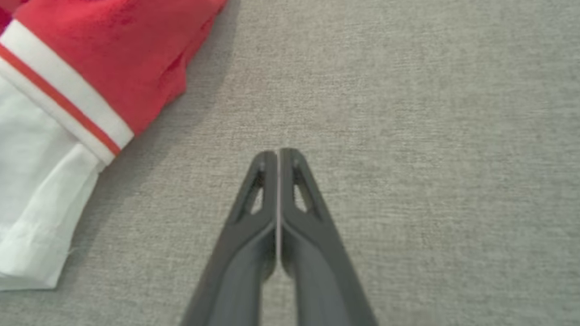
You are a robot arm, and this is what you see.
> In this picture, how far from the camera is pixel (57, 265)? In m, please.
Approximately 0.147 metres
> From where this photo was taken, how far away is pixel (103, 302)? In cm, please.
Approximately 14.5 centimetres
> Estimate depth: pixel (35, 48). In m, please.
Approximately 0.131 metres
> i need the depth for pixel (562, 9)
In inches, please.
Approximately 7.4 inches
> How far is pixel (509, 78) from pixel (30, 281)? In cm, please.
Approximately 20.6 centimetres
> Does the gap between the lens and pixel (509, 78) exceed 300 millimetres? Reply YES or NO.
NO
